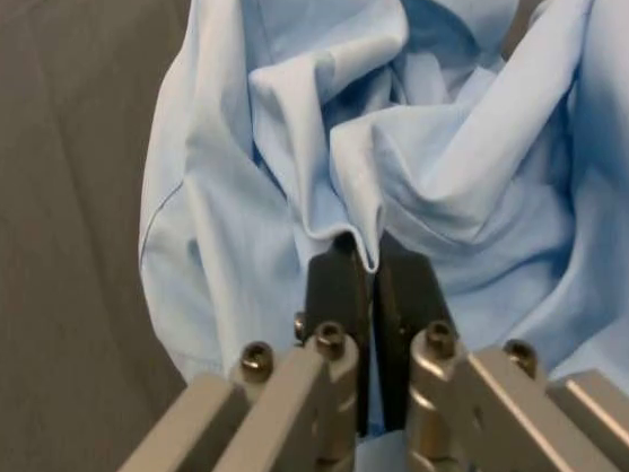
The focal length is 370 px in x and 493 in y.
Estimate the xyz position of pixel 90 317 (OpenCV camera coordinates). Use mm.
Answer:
(-121, 33, 201)

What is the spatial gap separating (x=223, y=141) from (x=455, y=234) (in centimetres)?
9.3

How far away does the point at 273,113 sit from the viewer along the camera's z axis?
0.490 ft

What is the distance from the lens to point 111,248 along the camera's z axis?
21.5cm

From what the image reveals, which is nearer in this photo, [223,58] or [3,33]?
[223,58]

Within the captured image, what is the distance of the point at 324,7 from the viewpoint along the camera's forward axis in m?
0.17

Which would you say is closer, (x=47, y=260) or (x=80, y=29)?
(x=47, y=260)

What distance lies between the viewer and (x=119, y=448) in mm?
182

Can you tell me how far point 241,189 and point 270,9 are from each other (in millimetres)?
65

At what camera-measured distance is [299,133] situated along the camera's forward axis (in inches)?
5.46

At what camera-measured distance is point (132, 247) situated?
21.7 centimetres

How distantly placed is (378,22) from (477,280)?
97 millimetres

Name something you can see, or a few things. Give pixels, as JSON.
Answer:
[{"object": "shirt", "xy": [454, 124]}]

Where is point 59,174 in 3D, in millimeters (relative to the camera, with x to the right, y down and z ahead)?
(-156, -28, 230)

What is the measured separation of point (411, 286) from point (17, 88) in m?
0.28

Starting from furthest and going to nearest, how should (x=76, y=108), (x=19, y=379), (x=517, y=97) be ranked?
(x=76, y=108), (x=19, y=379), (x=517, y=97)

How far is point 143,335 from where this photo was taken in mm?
200

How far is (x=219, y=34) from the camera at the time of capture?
0.15 m
